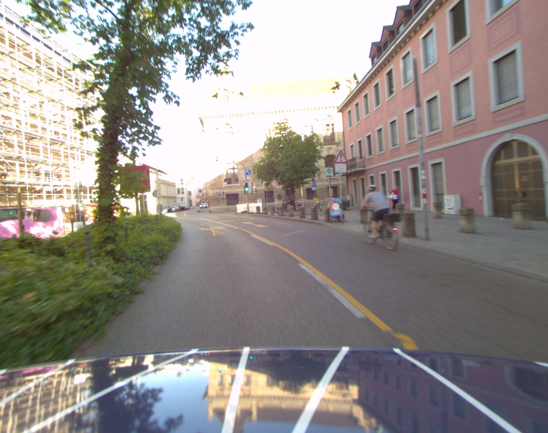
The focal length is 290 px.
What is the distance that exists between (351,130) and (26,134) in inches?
1168

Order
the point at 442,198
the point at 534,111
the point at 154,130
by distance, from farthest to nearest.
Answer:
the point at 442,198
the point at 534,111
the point at 154,130

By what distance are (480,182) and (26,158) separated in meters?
30.1

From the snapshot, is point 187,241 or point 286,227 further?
point 286,227

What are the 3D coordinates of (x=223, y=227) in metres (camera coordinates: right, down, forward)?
(-3.22, 0.63, 17.67)

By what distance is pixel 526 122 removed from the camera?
11319mm

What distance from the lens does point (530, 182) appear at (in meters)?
11.8

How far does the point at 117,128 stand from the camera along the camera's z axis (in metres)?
5.99

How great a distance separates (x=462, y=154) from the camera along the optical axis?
14.9 metres

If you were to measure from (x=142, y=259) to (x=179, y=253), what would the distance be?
10.0 ft

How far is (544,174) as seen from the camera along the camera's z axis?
11176 millimetres

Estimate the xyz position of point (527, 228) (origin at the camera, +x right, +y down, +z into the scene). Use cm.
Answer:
(765, 31, 977)

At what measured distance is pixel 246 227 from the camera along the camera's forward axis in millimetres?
17040

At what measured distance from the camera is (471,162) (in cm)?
1438

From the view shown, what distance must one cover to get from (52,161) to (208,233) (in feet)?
63.7

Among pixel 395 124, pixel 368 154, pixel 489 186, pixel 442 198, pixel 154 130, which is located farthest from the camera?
pixel 368 154

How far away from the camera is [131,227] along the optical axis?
11607 mm

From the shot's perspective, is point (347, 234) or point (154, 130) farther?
point (347, 234)

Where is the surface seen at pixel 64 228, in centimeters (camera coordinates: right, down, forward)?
(-1504, 87, 1951)

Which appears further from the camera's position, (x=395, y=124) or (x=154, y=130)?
(x=395, y=124)

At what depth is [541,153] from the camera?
1093 centimetres

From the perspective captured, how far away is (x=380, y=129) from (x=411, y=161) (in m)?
5.49

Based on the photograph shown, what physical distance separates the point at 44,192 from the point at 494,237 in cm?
2982
